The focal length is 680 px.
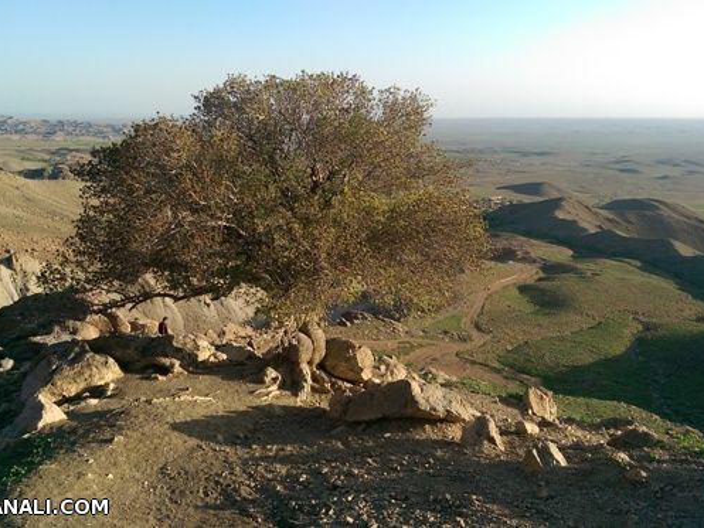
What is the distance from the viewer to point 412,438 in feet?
50.7

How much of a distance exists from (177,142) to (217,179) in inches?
55.2

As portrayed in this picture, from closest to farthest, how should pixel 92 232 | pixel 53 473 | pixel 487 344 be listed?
1. pixel 53 473
2. pixel 92 232
3. pixel 487 344

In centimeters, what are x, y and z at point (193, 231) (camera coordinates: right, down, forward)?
(-416, -86, 1753)

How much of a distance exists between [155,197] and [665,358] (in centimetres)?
3833

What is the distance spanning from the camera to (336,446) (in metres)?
15.1

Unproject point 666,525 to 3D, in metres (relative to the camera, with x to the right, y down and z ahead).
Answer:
(5.53, 4.61, 12.13)

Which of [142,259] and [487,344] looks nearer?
[142,259]

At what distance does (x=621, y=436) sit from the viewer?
16404 millimetres

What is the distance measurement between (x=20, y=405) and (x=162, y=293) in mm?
5047

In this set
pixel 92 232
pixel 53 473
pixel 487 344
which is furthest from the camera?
pixel 487 344

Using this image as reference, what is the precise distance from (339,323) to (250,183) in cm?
2908

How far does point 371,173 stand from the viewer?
21277 millimetres

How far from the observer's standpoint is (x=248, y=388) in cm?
1826

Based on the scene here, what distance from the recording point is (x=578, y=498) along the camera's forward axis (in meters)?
13.0

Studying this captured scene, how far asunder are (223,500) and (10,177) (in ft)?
225

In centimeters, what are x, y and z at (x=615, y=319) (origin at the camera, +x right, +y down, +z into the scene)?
(2122, 445, 5542)

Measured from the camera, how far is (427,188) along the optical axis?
20532 mm

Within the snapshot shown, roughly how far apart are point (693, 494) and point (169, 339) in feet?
46.0

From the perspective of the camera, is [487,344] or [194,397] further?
[487,344]

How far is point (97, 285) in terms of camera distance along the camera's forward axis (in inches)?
755

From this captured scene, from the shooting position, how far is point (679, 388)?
39397mm
